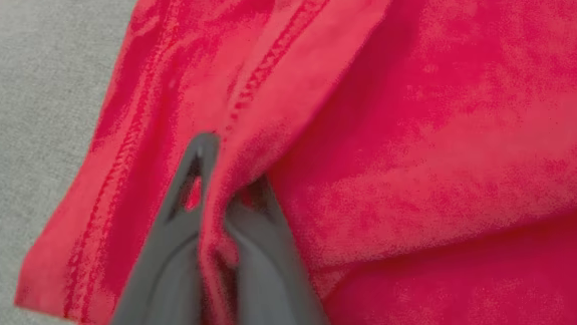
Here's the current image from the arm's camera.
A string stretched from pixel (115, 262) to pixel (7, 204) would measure 11 cm.
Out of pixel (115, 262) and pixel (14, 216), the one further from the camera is pixel (14, 216).
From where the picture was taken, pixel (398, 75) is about 11 cm away.
